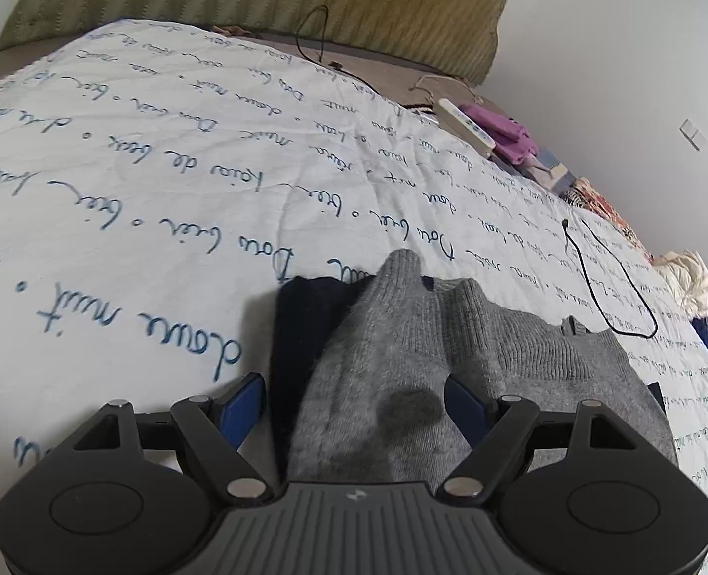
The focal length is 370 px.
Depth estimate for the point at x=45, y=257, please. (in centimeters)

12.4

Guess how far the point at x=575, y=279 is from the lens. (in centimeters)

42.7

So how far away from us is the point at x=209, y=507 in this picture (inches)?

2.1

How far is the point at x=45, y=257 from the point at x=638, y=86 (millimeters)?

2346

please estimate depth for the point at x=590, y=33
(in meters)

1.355

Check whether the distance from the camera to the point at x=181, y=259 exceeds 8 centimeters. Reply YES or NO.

YES.

